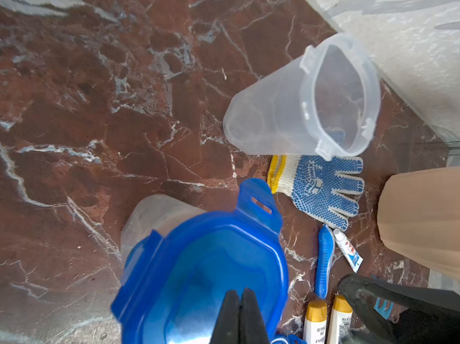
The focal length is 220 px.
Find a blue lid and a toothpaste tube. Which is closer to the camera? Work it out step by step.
Blue lid: at (173, 284), depth ≈ 9.3 cm
Toothpaste tube: at (345, 246), depth ≈ 37.7 cm
Compare the depths: 9.3 < 37.7
Answer: blue lid
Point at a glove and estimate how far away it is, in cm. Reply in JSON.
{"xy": [317, 181], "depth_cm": 33.8}
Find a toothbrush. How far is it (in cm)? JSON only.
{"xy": [326, 238], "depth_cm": 35.2}
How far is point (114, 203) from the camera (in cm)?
21.0
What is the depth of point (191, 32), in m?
0.241
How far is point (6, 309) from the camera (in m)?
0.175
